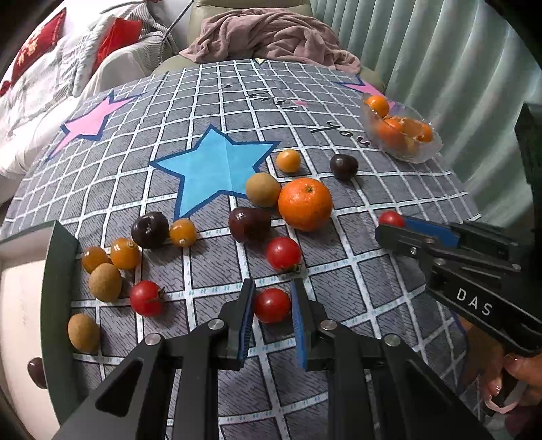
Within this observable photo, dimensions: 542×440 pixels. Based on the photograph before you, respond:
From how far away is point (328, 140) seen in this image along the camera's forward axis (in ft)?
0.733

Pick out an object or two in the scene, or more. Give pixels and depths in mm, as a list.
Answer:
- tablecloth (338, 305): 131 mm
- orange (305, 204): 135 mm

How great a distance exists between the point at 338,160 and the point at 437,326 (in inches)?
6.94

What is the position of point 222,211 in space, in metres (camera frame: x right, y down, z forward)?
(-0.040, -0.015, 0.159)

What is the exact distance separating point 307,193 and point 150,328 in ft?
0.452

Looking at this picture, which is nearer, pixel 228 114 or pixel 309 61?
pixel 228 114

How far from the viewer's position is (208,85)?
0.949 ft

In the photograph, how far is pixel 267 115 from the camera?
238 millimetres

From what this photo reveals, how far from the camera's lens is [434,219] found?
184 mm

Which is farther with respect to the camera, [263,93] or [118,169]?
[263,93]

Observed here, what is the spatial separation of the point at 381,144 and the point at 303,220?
175mm

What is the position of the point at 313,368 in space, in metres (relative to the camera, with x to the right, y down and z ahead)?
(0.015, 0.052, 0.066)

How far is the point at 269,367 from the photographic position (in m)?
0.106

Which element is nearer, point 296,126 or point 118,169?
point 118,169

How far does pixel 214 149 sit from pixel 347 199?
0.139m

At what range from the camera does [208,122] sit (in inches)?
8.75

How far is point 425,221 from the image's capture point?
0.437 ft

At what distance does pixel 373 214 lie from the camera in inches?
6.83
